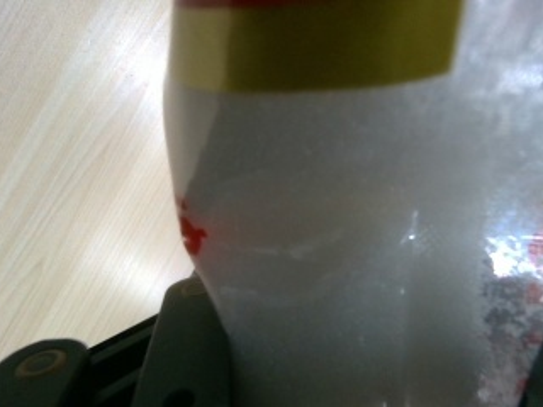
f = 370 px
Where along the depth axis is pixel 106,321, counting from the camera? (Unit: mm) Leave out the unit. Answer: 473
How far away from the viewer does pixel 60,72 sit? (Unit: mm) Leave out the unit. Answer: 209
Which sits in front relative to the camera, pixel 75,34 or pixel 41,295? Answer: pixel 75,34
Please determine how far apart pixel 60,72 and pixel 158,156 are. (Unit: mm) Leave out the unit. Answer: 145
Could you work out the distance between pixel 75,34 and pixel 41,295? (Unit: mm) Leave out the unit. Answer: 220
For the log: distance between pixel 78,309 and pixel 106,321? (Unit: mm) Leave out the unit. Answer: 91
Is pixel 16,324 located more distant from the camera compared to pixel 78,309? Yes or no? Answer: No.
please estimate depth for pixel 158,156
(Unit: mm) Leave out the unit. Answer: 350
